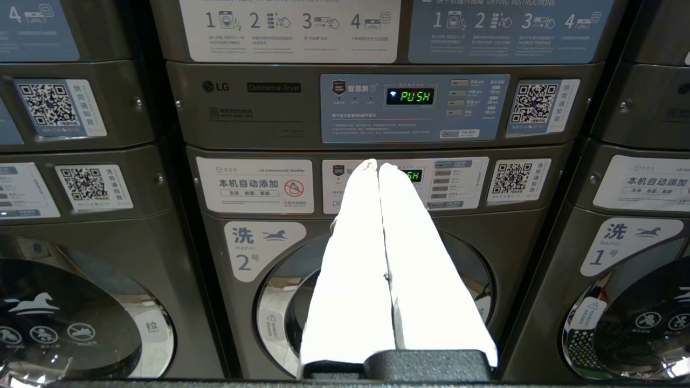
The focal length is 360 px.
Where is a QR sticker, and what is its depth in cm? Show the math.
Location: (535, 97)
Edges: (533, 123), (535, 84)
Span in pixels = √((535 - 533)² + (123 - 84)²) = 39 px
Physical span ≈ 6.2 cm
Depth = focal length × physical span / span in pixels = 360 × 6.2 / 39 = 57.2 cm
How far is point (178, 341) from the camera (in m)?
0.813
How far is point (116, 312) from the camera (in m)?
0.755
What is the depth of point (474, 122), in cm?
55.5
